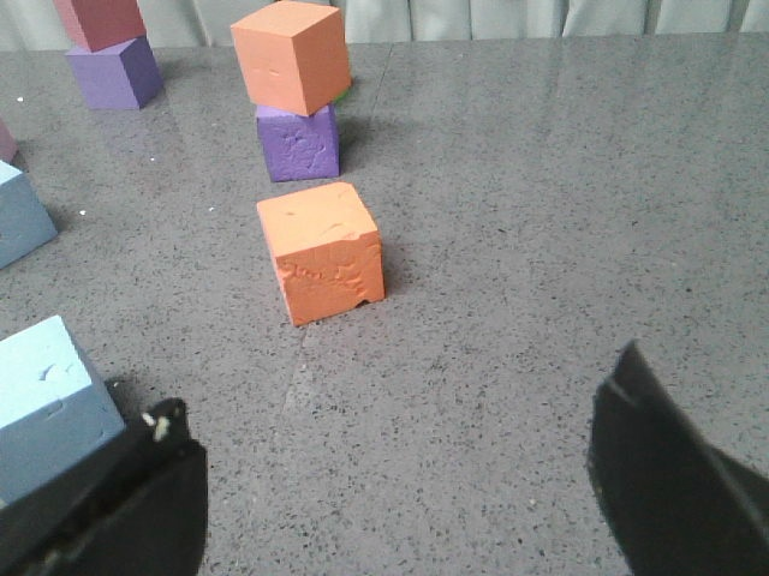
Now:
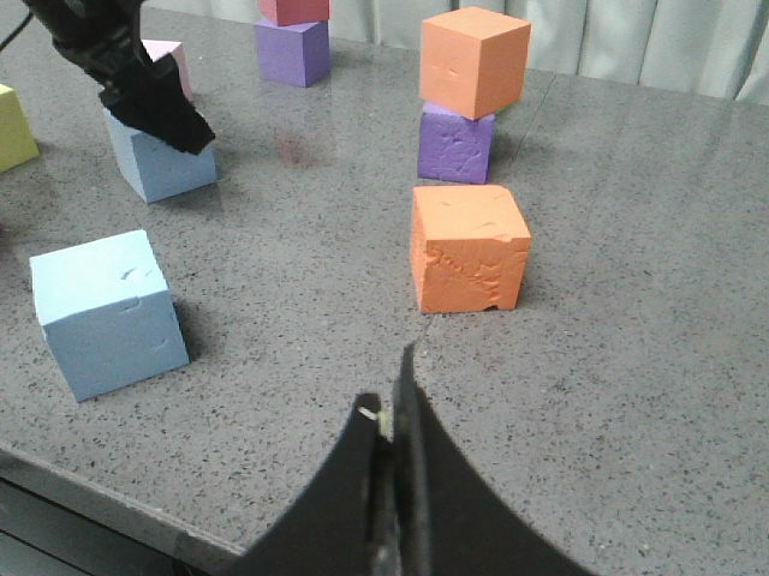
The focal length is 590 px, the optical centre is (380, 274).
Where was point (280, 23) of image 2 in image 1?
[93, 48]
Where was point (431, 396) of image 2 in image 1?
[316, 410]
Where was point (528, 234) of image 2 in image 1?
[375, 227]
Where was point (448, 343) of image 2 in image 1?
[326, 350]
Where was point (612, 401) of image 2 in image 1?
[485, 366]
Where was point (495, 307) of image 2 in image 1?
[366, 301]
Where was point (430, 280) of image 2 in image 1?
[292, 293]
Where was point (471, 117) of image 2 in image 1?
[305, 113]
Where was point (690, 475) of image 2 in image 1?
[563, 420]
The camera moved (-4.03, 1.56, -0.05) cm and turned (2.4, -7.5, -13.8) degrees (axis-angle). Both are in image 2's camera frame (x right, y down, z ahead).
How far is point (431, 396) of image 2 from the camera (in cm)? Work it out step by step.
Match in image 1: (316, 410)
Lens distortion: small
Without the rotation = (316, 410) rotated by (-2.4, 7.5, 13.8) degrees = (359, 425)
Disparity in x = 359 - 431 = -72 px
Pixels from centre = 359 - 380 = -21 px
Depth = (focal length · move right - pixels from centre · move ahead) / disparity = (590 · (-4.03) - (-21) · (-0.05)) / (-72) = (-2377.7 - 1.05) / (-72) = -2378.75 / (-72) = 33.0 cm
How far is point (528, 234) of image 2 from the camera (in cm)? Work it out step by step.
Match in image 1: (375, 227)
Lens distortion: small
Without the rotation = (375, 227) rotated by (-2.4, 7.5, 13.8) degrees = (460, 261)
Disparity in x = 460 - 528 = -68 px
Pixels from centre = 460 - 380 = 80 px
Depth = (focal length · move right - pixels from centre · move ahead) / disparity = (590 · (-4.03) - 80 · (-0.05)) / (-68) = (-2377.7 - (-4)) / (-68) = -2373.7 / (-68) = 34.9 cm
